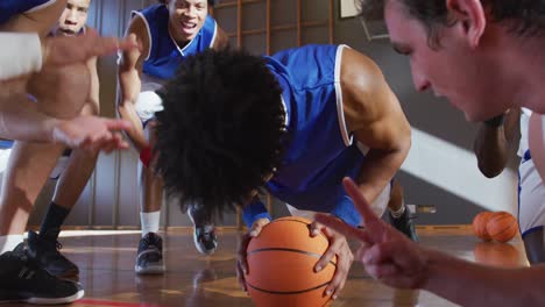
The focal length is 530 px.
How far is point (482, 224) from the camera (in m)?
4.74
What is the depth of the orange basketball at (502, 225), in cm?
464.5
